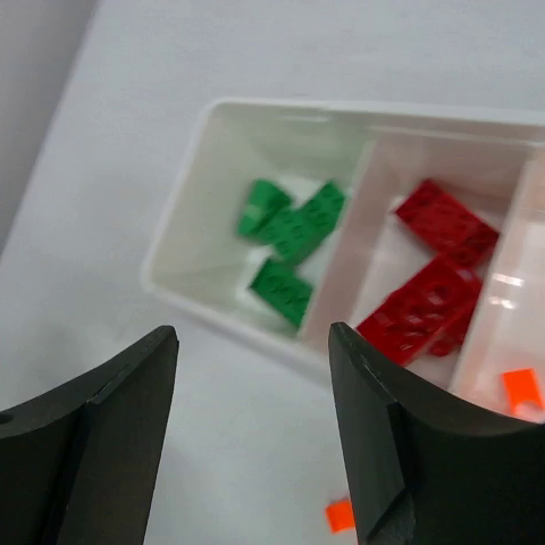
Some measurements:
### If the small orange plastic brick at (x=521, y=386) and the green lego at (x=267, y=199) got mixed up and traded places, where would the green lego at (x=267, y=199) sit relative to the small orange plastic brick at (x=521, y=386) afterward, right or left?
right

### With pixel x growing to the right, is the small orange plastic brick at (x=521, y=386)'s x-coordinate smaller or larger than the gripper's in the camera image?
larger

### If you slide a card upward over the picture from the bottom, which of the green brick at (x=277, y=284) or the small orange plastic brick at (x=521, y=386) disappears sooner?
the small orange plastic brick

